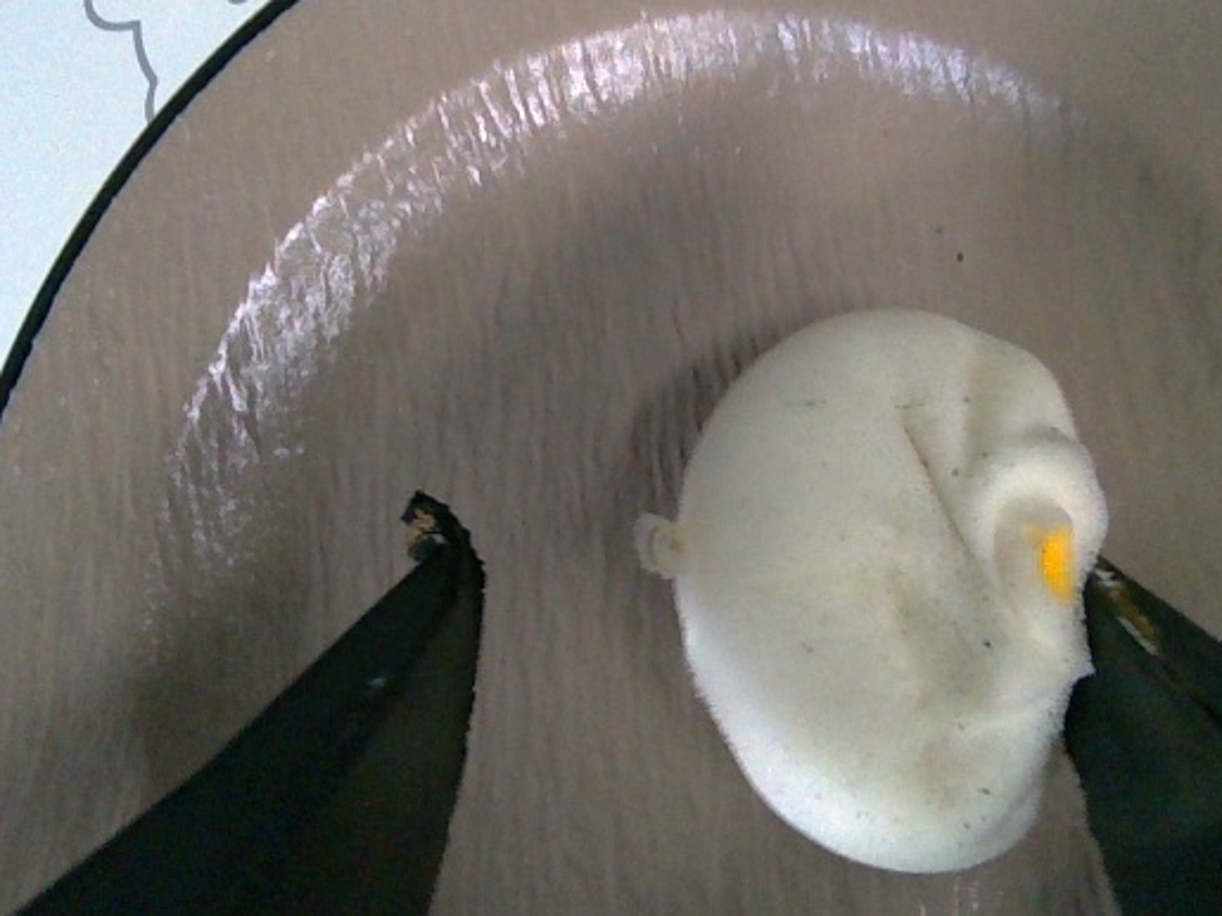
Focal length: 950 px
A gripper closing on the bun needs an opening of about 4.4 centimeters.
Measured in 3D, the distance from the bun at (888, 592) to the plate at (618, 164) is 8.7 centimeters.
